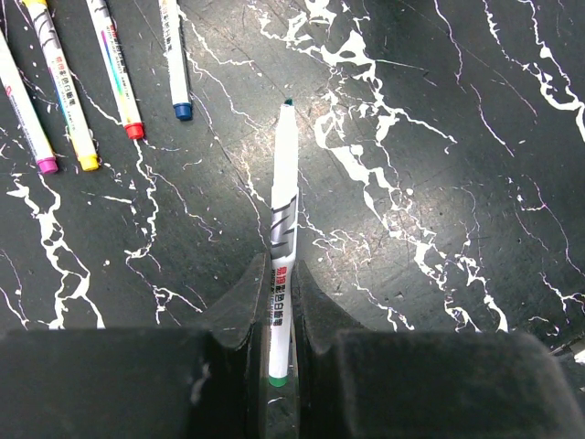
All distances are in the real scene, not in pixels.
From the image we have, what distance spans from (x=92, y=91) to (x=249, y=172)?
4.29 inches

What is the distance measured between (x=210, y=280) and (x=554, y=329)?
231 mm

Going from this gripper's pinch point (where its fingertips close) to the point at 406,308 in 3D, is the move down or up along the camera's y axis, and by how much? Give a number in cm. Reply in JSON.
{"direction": "down", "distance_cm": 3.8}

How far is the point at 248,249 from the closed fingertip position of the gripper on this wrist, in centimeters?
8.3

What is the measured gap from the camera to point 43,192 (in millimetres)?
224

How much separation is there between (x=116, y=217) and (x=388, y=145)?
17.8 centimetres

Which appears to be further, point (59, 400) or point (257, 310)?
point (257, 310)

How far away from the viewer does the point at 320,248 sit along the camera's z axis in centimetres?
23.0

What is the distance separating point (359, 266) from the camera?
0.232 meters

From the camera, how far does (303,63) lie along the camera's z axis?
0.728 feet

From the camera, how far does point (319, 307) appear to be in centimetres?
9.2

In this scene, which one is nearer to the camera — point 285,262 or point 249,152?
point 285,262

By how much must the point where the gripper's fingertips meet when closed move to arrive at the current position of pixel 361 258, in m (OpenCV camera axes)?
(0.050, 0.005, 0.082)

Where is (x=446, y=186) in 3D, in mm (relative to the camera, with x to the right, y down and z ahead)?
(103, -23, 229)

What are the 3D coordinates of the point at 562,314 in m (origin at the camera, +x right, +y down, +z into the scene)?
(0.185, 0.062, 0.237)

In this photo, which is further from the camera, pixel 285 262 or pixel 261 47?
pixel 261 47

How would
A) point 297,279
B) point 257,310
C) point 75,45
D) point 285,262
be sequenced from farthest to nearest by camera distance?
point 75,45 > point 285,262 > point 297,279 > point 257,310

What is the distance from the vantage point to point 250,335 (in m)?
0.073

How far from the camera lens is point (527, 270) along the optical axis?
9.21 inches

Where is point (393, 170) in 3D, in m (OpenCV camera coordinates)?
(0.068, -0.032, 0.228)

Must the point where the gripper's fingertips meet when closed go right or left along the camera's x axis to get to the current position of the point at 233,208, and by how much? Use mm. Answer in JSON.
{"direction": "left", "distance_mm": 31}

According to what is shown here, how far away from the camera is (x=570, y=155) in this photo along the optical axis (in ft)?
0.753

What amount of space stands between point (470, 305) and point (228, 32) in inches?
9.20

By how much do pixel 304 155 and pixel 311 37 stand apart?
0.241 feet

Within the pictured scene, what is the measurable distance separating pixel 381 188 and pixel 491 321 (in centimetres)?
11.6

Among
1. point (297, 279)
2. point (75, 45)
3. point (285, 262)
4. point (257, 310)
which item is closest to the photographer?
point (257, 310)

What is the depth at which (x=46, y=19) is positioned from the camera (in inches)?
8.26
